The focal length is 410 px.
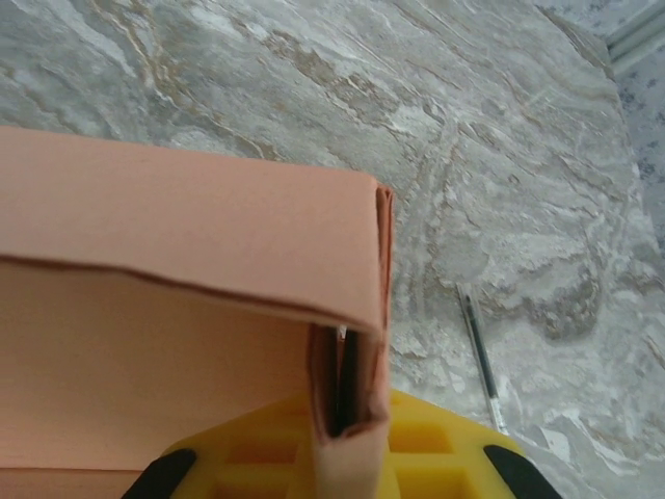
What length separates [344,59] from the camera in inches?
13.35

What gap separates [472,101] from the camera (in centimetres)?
39.9

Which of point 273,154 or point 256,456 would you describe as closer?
point 256,456

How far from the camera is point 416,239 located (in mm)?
320

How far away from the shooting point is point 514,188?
1.281 feet

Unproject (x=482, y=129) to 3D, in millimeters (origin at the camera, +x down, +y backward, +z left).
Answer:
(-118, -394, -145)

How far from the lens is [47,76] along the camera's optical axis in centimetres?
23.4

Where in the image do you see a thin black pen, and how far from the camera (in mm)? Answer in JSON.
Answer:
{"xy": [480, 358], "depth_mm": 315}

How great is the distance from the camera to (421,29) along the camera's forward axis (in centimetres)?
39.5

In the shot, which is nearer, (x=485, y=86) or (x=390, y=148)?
(x=390, y=148)

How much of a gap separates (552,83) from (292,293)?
530 mm

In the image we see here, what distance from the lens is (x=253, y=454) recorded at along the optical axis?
7.1 centimetres

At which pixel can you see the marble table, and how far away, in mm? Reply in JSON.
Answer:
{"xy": [499, 156], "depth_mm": 393}

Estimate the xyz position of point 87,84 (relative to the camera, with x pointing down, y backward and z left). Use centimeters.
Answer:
(-10.0, -24.2, 14.8)

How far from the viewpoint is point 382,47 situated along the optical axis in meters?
0.364

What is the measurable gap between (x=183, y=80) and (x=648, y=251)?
0.519 m

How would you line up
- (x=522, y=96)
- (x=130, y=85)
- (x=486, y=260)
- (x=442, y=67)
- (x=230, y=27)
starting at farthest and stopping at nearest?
(x=522, y=96) → (x=442, y=67) → (x=486, y=260) → (x=230, y=27) → (x=130, y=85)

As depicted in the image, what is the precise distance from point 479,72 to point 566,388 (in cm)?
31.6

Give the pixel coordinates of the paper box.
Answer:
[176,224]

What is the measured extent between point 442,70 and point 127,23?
274 millimetres
